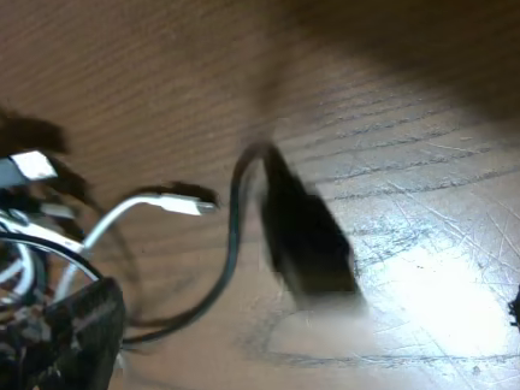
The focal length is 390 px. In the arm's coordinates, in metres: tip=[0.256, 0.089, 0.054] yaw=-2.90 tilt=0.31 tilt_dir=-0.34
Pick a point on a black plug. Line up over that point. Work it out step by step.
Black plug: at (311, 252)
Spot straight below the gripper: (354, 225)
Gap right in the picture ≈ -0.018 m
Gap up in the picture ≈ -0.014 m
Picture right, in the arm's axes = (cos(yaw), sin(yaw)) = (cos(-2.90), sin(-2.90)) = (-0.971, -0.239)
Picture up, in the arm's axes = (-sin(yaw), cos(yaw)) = (0.239, -0.971)
Move = gap right × picture right + gap up × picture up = -0.018 × (-0.971, -0.239) + (-0.014) × (0.239, -0.971) = (0.014, 0.018) m
New position = tip + move = (0.256, 0.089) + (0.014, 0.018) = (0.270, 0.107) m
Length of the move = √(0.014² + 0.018²) = 0.023 m
Already lined up (within 0.02 m)? 0.023 ≥ 0.02, so no
